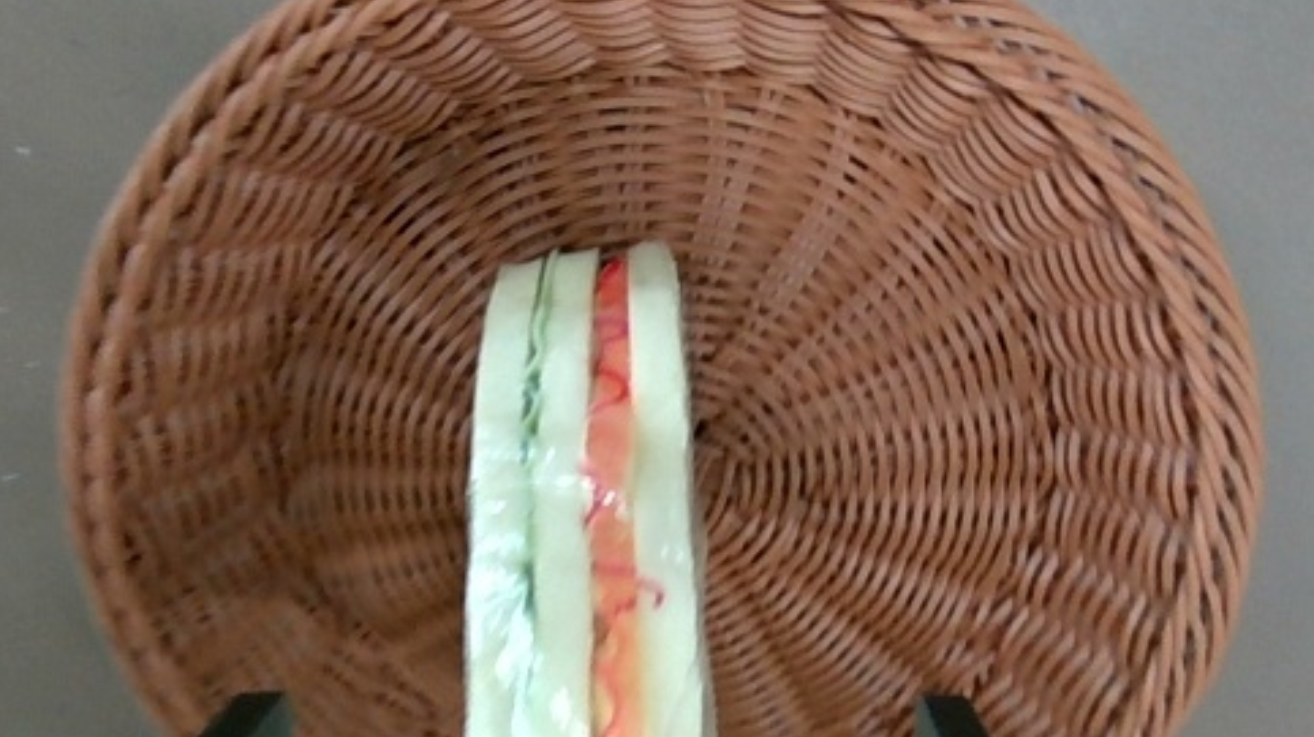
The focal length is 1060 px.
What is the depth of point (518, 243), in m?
0.28
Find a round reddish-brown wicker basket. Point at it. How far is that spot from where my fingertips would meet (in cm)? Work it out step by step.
Where the fingertips would meet: pixel (611, 711), depth ≈ 16.3 cm
Round reddish-brown wicker basket: pixel (983, 452), depth ≈ 29.5 cm
Ahead = object depth - fingertip depth = 29.5 - 16.3 = 13.2 cm
Right of the fingertips ≈ 9.4 cm
Down from the fingertips ≈ -3.0 cm
Total distance = sqrt(ahead^2 + right^2 + down^2) = sqrt(13.2^2 + 9.4^2 + (-3.0)^2) = 16.5 cm
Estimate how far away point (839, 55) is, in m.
0.24
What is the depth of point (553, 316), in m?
0.25
